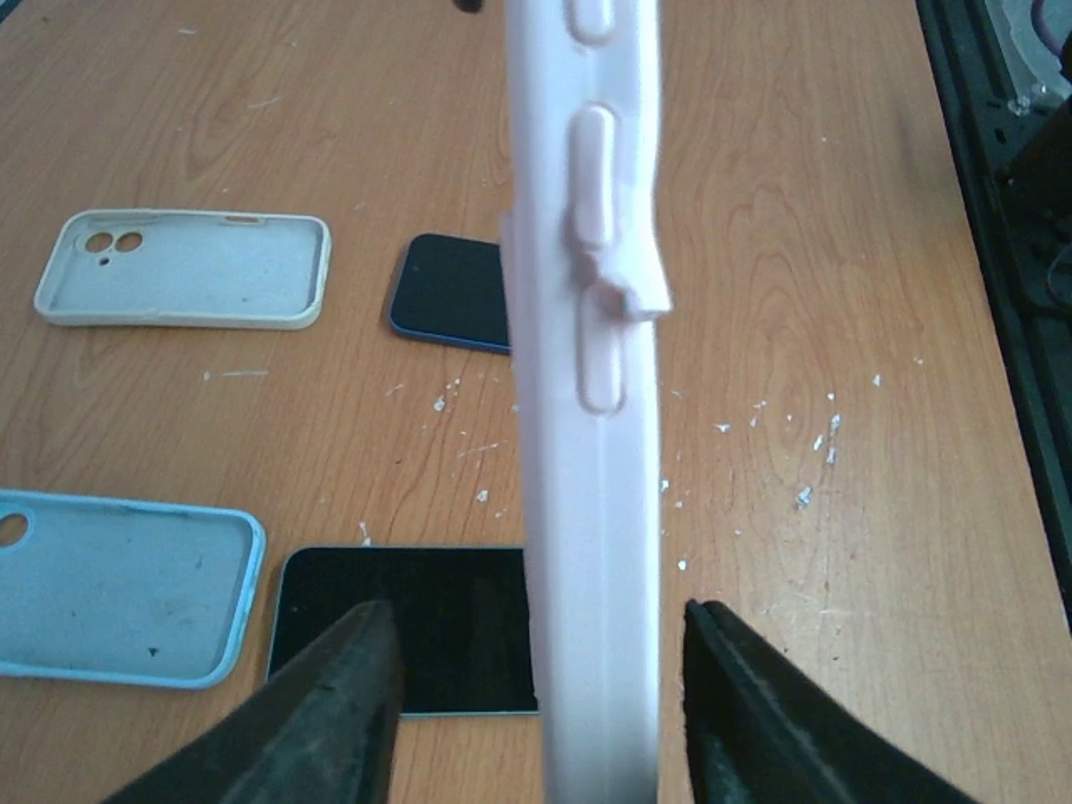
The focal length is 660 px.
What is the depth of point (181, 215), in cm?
38.4
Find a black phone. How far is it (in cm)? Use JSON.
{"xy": [411, 628], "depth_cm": 28.4}
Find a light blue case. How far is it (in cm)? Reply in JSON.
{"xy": [118, 587], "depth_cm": 28.8}
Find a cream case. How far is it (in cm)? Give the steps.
Position in the image: (185, 268)
Edges: (46, 266), (327, 271)
Size in the image = sqrt((327 - 46)^2 + (271 - 266)^2) = 281 px
Real size ≈ 15.7 cm
Depth = focal length * real size / size in the image = 660 * 15.7 / 281 = 36.9 cm
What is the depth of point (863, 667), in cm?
29.5
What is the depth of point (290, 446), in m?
0.329
